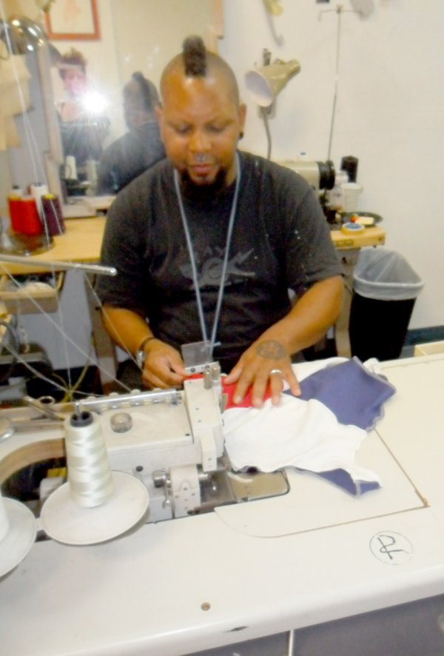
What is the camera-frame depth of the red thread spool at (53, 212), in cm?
207.2
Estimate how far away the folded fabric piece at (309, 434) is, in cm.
93.9
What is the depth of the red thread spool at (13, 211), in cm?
195.3
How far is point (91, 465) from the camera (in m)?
0.69
